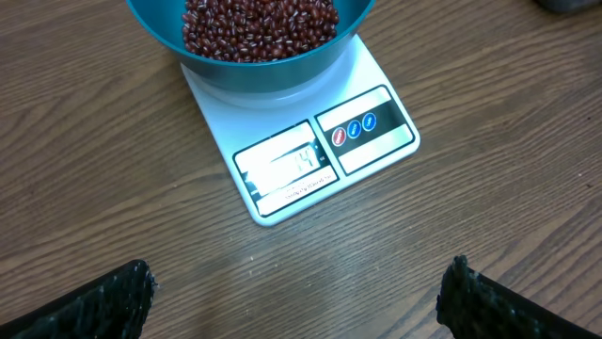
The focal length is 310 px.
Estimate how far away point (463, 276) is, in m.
0.09
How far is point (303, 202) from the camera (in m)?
0.24
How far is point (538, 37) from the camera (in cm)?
30.1
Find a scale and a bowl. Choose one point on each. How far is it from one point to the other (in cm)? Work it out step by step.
Scale: at (308, 137), depth ≈ 24.6 cm
Bowl: at (275, 75), depth ≈ 18.8 cm
Gap across the image ≈ 3.8 cm
Depth gap = 24.6 - 18.8 = 5.8 cm
Straight-line distance = √(gap across the image² + depth gap²) = √(3.8² + 5.8²) = 6.9 cm
